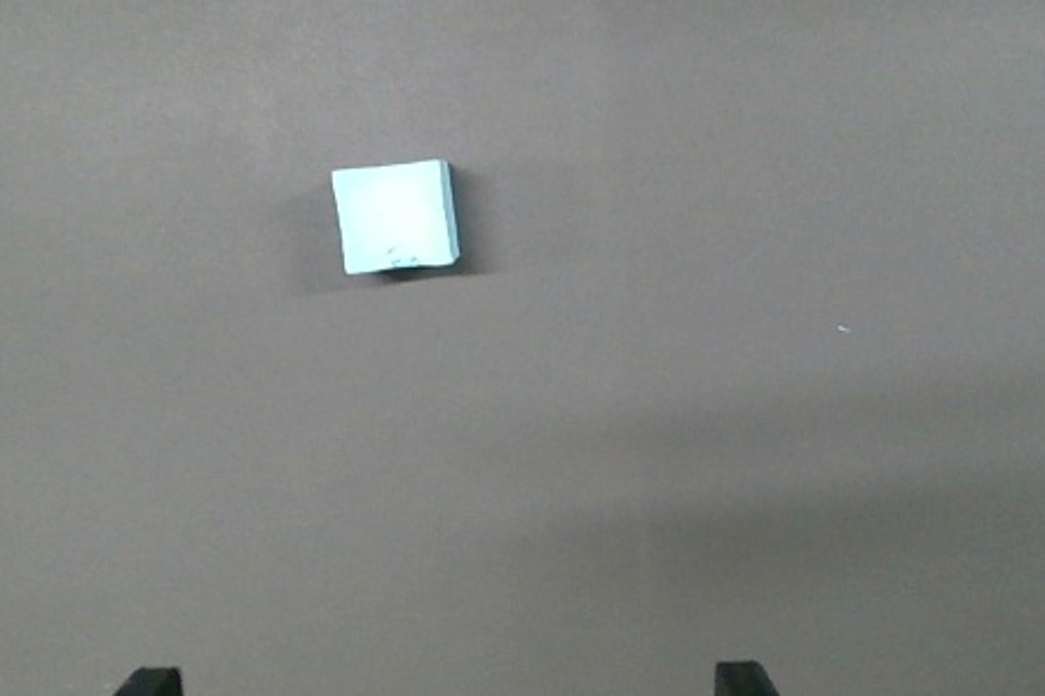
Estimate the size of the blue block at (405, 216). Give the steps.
Physical span ≈ 6.4 cm
Edges: (341, 223), (453, 211)
Apparent span = √((453 − 341)² + (223 − 211)²) = 113 px
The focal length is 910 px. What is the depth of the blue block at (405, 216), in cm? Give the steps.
Depth = focal length × physical span ÷ apparent span = 910 × 6.4 ÷ 113 = 51.5 cm
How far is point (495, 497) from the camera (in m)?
0.60
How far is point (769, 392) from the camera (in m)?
0.59
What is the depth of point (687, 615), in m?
0.61
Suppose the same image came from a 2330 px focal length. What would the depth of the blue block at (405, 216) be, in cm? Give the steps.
Depth = focal length × physical span ÷ apparent span = 2330 × 6.4 ÷ 113 = 132.0 cm
